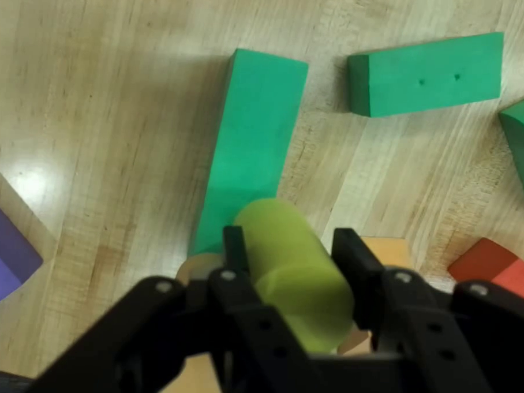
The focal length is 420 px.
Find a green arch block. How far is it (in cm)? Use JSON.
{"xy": [250, 132], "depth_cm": 21.5}
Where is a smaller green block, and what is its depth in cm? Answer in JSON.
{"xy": [433, 75], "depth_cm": 24.4}
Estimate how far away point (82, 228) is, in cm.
31.4
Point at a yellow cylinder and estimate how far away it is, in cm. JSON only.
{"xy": [286, 254], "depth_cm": 14.8}
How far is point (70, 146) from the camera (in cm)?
29.7
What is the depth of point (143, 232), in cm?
31.4
